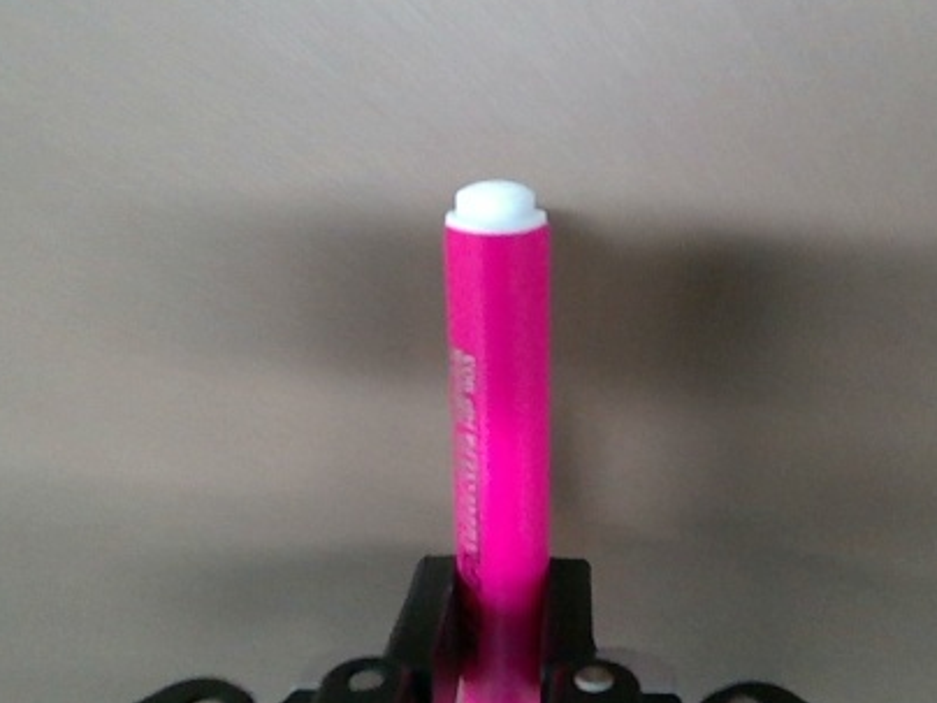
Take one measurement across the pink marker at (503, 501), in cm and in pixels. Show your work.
Physical size ≈ 1.5 cm
Edge pixels: (455, 501), (548, 501)
Apparent size = 548 - 455 = 93 px
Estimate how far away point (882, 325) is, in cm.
17.1
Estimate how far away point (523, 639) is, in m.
0.147
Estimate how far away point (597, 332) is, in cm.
17.1
